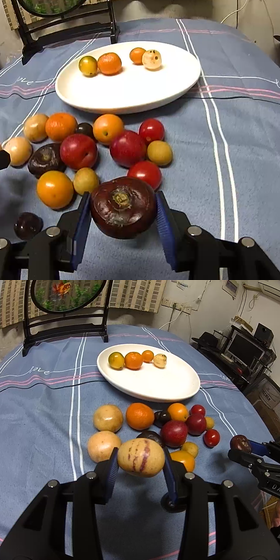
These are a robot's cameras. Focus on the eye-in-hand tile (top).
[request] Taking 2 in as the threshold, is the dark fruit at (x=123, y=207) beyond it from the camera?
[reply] Yep
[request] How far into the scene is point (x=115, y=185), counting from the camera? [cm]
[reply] From the viewpoint of this photo, point (x=115, y=185) is 11.3 cm away.
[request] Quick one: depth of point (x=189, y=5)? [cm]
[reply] The camera sees point (x=189, y=5) at a depth of 90.5 cm.
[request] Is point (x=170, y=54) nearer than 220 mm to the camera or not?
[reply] Nope
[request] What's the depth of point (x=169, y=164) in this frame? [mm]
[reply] From the lens, point (x=169, y=164) is about 196 mm away.
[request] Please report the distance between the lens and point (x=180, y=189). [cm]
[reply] The estimated depth of point (x=180, y=189) from the camera is 17.3 cm.
